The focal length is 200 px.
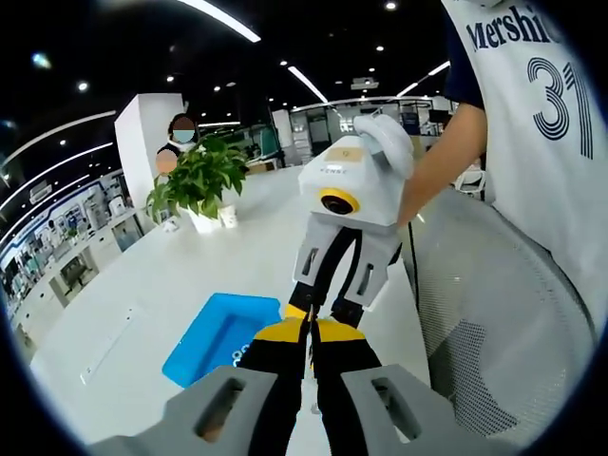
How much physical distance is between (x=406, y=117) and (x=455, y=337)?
19.821 feet

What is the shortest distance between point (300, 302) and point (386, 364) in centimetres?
14.5

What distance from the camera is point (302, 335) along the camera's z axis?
0.316 feet

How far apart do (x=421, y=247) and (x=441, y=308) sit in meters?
0.127

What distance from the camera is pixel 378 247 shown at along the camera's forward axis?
15.5 cm

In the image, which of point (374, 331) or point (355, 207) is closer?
point (355, 207)

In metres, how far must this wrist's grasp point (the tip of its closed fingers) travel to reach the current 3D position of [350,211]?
0.077

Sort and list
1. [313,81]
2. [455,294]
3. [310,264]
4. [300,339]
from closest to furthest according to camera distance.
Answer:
[300,339] < [310,264] < [455,294] < [313,81]

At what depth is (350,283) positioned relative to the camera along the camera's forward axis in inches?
5.97

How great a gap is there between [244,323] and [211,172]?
19.07 inches

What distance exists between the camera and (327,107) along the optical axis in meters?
4.661

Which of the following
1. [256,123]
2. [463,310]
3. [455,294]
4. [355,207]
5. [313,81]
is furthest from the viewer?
[313,81]

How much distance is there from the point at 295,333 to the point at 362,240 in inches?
3.79

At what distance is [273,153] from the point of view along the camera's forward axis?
5.787 feet

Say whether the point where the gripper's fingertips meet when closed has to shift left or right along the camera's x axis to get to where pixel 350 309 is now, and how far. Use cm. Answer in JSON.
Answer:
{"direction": "right", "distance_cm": 2.9}

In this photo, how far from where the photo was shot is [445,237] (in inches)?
10.72

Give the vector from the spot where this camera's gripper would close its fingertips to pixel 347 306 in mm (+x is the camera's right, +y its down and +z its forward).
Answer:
(27, 1, 31)

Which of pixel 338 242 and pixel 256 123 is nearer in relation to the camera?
pixel 338 242

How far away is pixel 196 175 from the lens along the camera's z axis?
53.3 cm

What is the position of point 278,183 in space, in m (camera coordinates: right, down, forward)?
(-0.177, -0.277, 1.187)

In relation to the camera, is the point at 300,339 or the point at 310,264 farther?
the point at 310,264

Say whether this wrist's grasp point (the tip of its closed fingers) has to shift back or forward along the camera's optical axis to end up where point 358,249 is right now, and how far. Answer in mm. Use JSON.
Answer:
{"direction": "forward", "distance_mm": 48}

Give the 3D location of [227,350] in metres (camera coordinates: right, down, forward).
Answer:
(-0.119, 0.178, 0.241)

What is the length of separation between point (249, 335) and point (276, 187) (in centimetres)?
94.6

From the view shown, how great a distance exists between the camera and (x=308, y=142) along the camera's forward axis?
5.123 meters

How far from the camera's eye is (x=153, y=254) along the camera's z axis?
1.990 feet

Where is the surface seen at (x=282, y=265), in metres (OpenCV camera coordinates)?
(-0.055, 0.077, 0.426)
